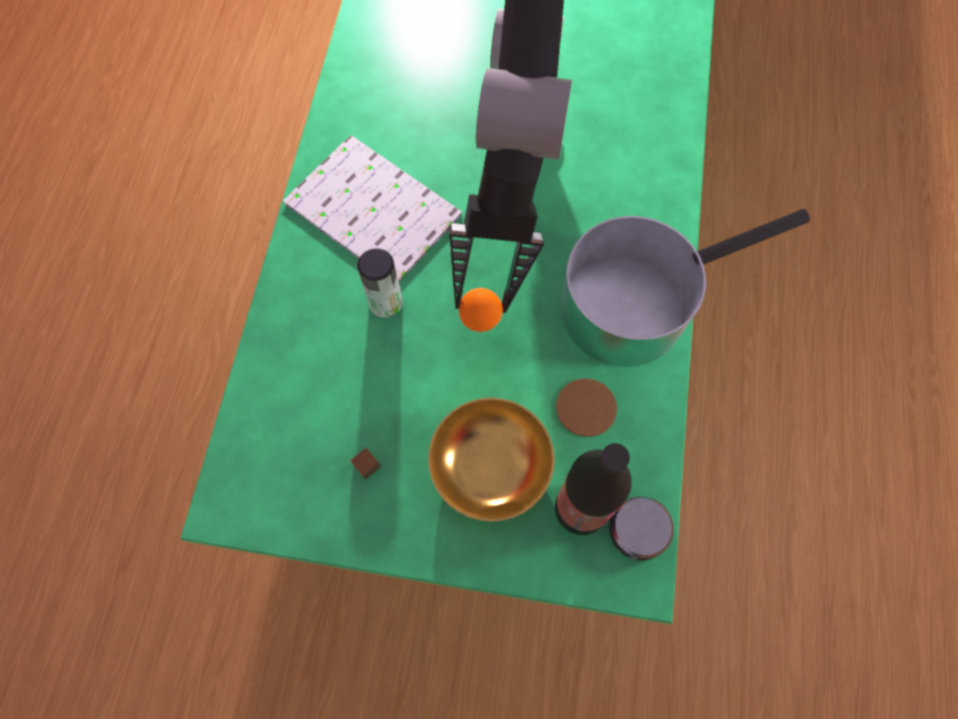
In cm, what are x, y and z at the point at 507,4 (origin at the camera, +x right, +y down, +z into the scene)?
(3.3, -41.1, 88.5)

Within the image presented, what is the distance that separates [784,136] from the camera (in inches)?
83.81

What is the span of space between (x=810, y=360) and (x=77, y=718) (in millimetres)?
1839

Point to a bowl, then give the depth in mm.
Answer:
(491, 459), 1116 mm

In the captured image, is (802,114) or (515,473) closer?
(515,473)

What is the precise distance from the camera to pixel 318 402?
3.783 feet

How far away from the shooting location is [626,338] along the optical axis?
1.066 meters

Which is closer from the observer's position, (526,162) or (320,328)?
(526,162)

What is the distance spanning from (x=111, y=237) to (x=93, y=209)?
107mm

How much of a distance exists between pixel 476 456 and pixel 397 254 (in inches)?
14.02

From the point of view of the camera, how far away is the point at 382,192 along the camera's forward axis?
4.185ft

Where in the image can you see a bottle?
[594, 489]

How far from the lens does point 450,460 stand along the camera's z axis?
43.61 inches

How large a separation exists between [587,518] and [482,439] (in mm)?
227

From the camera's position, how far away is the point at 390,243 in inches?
48.83

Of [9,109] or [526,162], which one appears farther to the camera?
[9,109]

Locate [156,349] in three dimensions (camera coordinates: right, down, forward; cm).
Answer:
(-80.2, -2.6, 189.9)

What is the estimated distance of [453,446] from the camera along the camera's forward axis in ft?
3.656

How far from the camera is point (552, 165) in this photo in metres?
1.308
